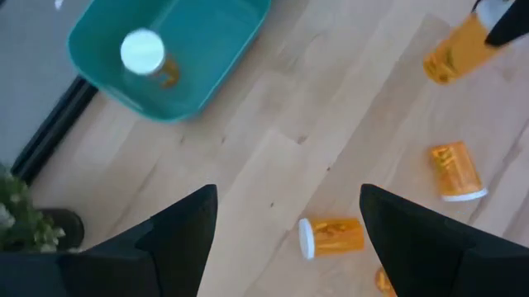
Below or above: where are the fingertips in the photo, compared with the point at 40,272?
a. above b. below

a.

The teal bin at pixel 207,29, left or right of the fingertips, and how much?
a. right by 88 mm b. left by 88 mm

b.

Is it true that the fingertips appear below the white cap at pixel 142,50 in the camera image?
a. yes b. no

a.

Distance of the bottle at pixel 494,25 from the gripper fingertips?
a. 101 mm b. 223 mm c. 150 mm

b.

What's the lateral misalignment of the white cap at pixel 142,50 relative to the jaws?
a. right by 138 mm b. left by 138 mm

b.

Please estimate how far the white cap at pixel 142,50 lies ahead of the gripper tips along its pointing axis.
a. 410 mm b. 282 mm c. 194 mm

c.

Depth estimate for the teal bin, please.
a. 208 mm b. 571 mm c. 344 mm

c.

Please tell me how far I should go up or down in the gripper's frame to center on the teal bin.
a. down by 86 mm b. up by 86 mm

b.

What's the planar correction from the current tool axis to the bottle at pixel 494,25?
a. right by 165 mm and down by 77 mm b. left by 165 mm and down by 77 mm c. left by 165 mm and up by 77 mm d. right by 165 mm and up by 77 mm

d.

